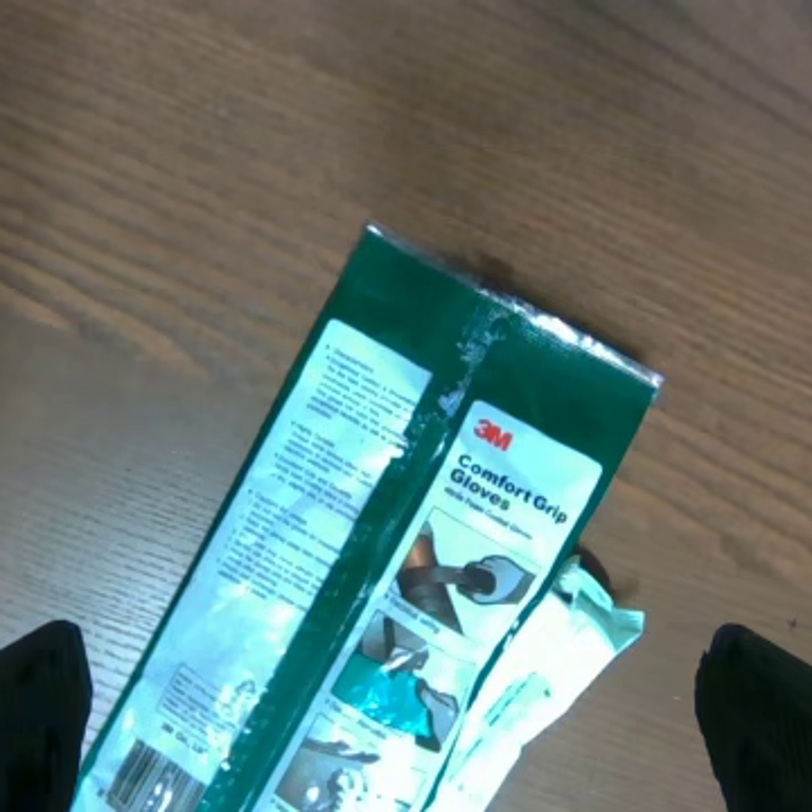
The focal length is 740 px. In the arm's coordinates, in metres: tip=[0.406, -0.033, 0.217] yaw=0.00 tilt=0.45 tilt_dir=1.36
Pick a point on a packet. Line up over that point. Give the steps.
Packet: at (456, 416)
Going straight down, the gripper lands at: (334, 478)
Error right in the image ≈ 0.049 m
Error up in the image ≈ 0.026 m
Image right, in the arm's axes = (cos(yaw), sin(yaw)) = (cos(0.00), sin(0.00)) = (1.000, 0.000)
Image up, in the arm's axes = (-sin(yaw), cos(yaw)) = (0.000, 1.000)
Move = error right × image right + error up × image up = 0.049 × (1.000, 0.000) + 0.026 × (0.000, 1.000) = (0.049, 0.026) m
Target = tip + move = (0.406, -0.033) + (0.049, 0.026) = (0.455, -0.007) m
Distance to move = √(0.049² + 0.026²) = 0.055 m
Lined up before moving (within 0.02 m)? 0.055 ≥ 0.02, so no
